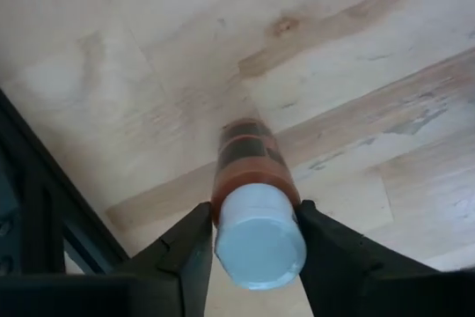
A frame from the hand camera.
breadth of the brown paint bottle (centimetres) ... 3.0
